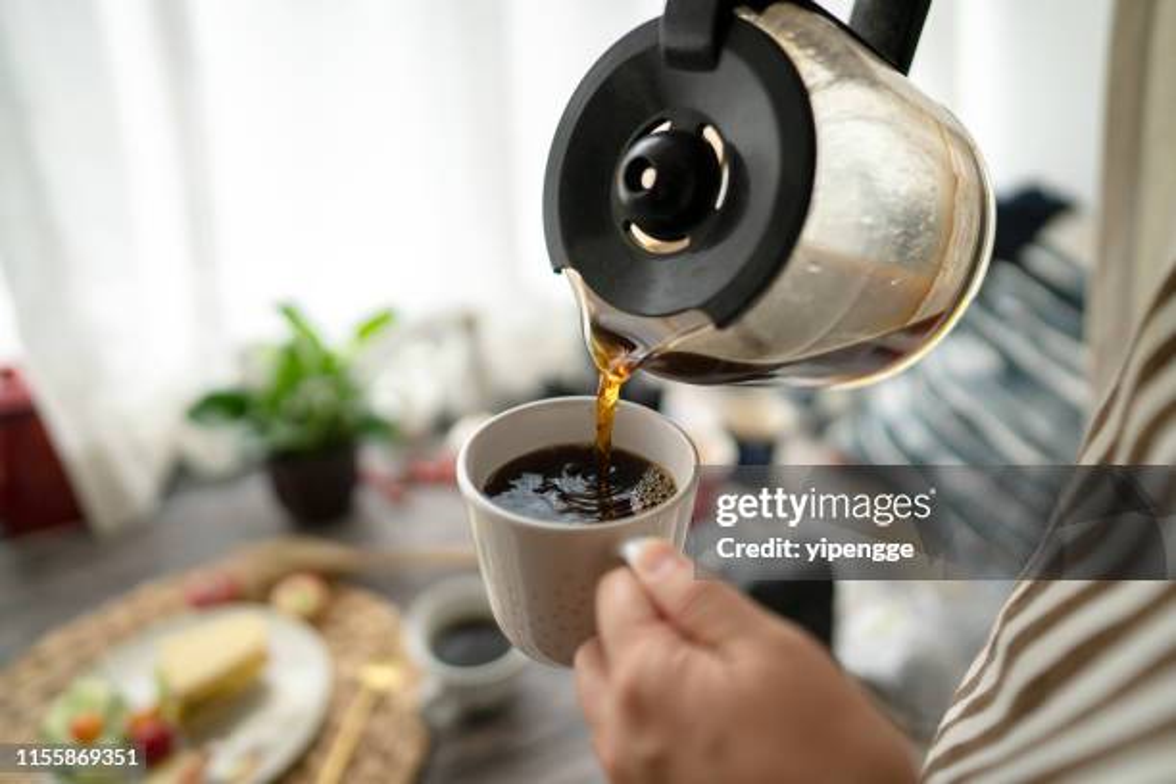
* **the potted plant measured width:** 0.178 m
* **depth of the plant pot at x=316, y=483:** 0.972 m
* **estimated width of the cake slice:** 0.056 m
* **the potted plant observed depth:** 0.961 m
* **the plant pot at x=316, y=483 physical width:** 0.073 m
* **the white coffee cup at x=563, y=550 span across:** 0.093 m
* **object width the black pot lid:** 0.108 m
